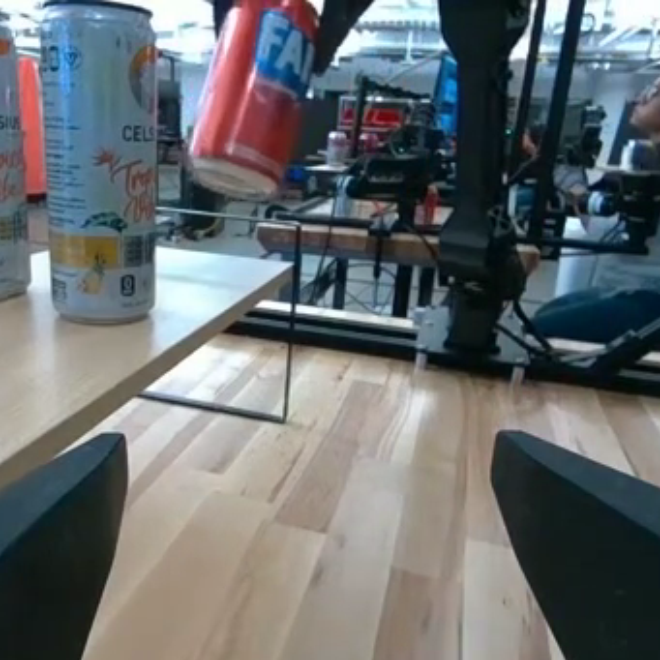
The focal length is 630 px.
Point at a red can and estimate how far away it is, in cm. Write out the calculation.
Pixel: (244, 138)
Opposite edges: (206, 84), (299, 105)
Size in pixels = √((299 - 206)² + (105 - 84)²) = 95 px
True size ≈ 5.9 cm
Distance from the camera = focal length · true size / size in pixels = 630 · 5.9 / 95 = 39.1 cm
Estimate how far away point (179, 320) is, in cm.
35.7
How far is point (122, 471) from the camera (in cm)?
10.6
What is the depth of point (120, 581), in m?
0.36
